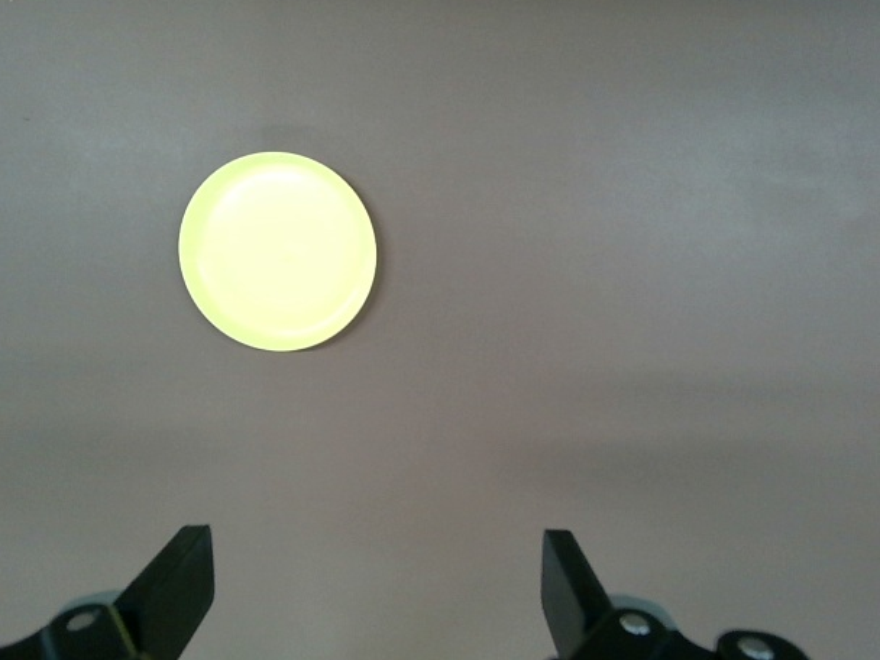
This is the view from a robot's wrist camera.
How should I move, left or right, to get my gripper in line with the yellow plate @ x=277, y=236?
Easy: left.
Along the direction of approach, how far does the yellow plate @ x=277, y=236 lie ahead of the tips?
The yellow plate @ x=277, y=236: 0.385 metres.
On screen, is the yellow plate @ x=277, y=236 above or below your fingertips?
In the picture, the yellow plate @ x=277, y=236 is above the fingertips.
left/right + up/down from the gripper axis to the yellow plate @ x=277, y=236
Go 0.122 metres to the left and 0.114 metres up.
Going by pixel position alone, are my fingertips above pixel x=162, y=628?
Yes.
